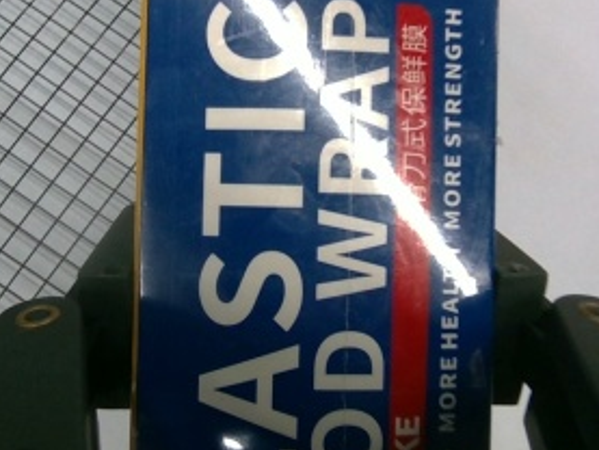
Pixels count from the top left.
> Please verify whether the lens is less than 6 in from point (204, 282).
Yes
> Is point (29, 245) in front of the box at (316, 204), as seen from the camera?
No
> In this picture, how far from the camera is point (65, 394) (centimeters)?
Around 5.4 cm.
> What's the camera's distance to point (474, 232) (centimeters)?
Close to 7.2 cm.
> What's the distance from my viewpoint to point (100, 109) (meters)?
That's 0.227 m.
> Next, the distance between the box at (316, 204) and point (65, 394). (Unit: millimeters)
Around 41 mm.
